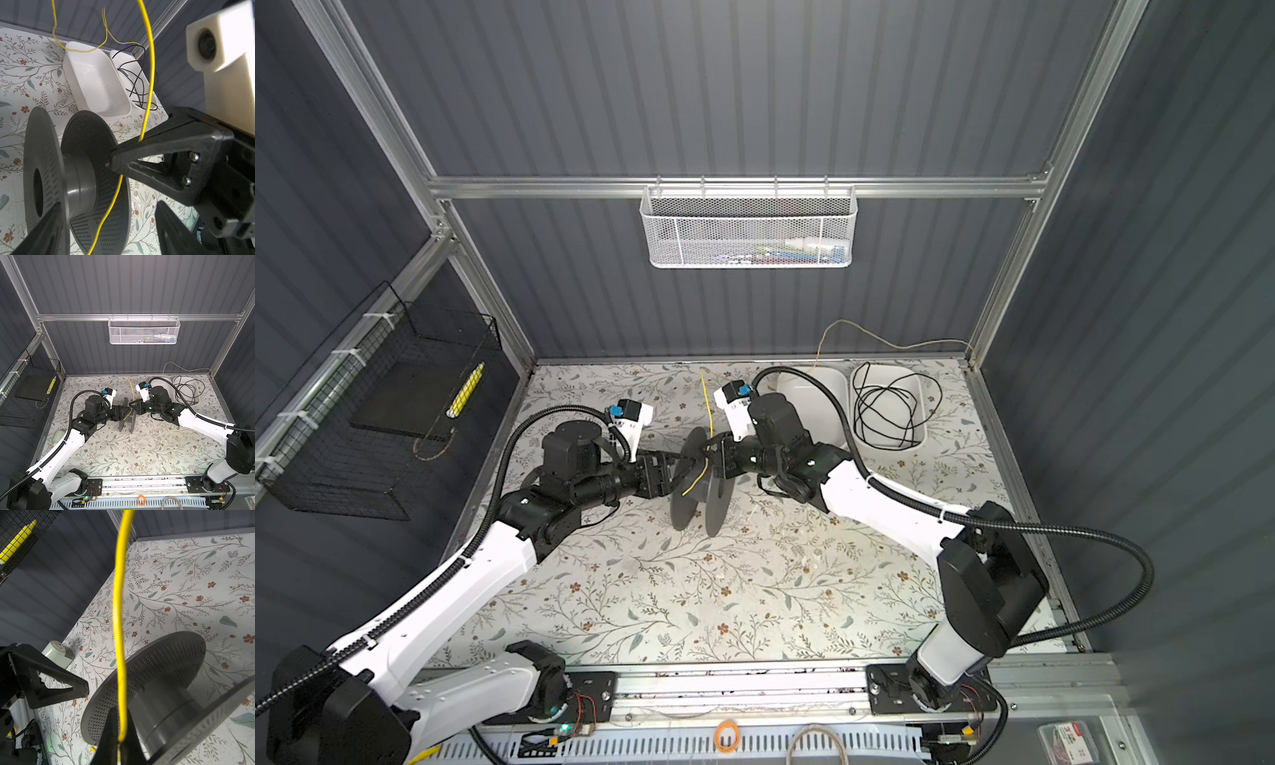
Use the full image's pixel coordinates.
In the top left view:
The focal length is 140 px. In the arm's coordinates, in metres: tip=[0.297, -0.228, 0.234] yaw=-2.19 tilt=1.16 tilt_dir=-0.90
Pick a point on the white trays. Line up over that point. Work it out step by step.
White trays: pixel (75, 88)
Going straight down, the gripper lands at: (40, 226)
Offset right in the picture ≈ 0.008 m
Offset up in the picture ≈ 0.282 m
Picture right, in the arm's axes = (cos(yaw), sin(yaw)) = (cos(-2.19), sin(-2.19)) = (-0.580, -0.814)
Picture up, in the arm's axes = (-sin(yaw), cos(yaw)) = (0.814, -0.580)
Move = offset right × picture right + offset up × picture up = 0.008 × (-0.580, -0.814) + 0.282 × (0.814, -0.580) = (0.225, -0.170) m
Goal = tip + move = (0.297, -0.228) + (0.225, -0.170) = (0.522, -0.398) m
Length of the move = √(0.225² + (-0.170)²) = 0.282 m
Already lined up (within 0.02 m)? 0.282 ≥ 0.02, so no
